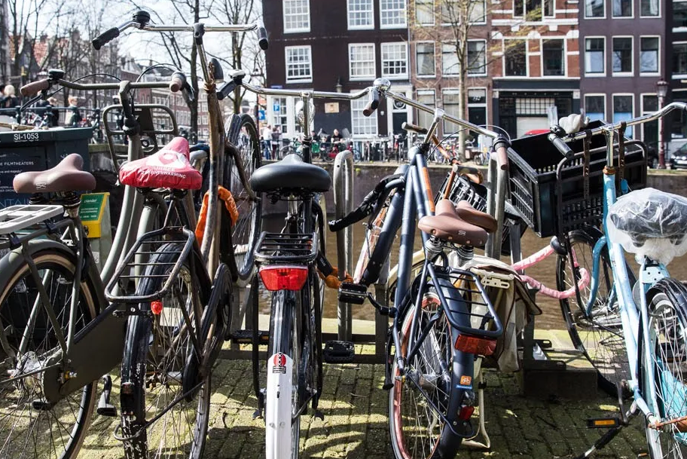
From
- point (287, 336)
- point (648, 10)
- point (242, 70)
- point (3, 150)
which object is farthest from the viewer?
point (648, 10)

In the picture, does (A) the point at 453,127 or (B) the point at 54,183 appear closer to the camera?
(B) the point at 54,183

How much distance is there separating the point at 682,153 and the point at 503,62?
9975mm

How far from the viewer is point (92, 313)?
2.81 m

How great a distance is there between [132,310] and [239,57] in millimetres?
24497

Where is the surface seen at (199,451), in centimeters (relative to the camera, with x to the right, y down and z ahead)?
(-50, 77, 261)

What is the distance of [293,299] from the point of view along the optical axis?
231 cm

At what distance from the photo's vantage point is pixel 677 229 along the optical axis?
8.10 feet

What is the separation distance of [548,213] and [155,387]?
2.09 m

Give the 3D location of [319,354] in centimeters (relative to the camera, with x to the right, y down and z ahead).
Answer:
(-9, 47, 282)

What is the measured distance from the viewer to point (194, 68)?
4123mm

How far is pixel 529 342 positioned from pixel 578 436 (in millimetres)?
507

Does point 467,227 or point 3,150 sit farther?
point 3,150

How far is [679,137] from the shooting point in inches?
1277

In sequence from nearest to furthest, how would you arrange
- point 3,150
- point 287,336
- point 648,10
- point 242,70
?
point 287,336, point 242,70, point 3,150, point 648,10

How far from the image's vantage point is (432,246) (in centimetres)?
261

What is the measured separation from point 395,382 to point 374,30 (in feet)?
107

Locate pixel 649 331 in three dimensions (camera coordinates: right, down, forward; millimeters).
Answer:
(1012, 336, 2423)

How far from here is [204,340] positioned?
100 inches

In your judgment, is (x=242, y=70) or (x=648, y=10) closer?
(x=242, y=70)

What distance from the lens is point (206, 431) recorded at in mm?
2710

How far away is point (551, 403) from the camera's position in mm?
3479

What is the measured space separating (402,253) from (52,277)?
1.30 metres
